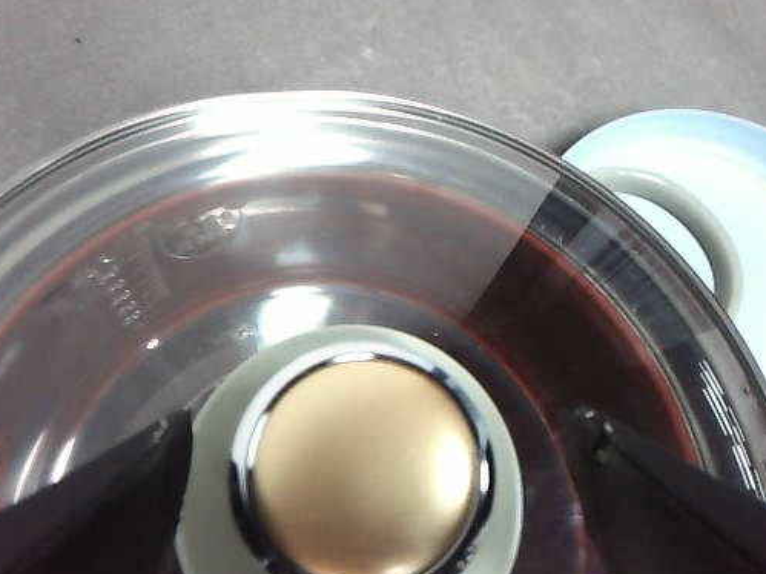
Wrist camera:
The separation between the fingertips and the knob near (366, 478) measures 1.6 cm.
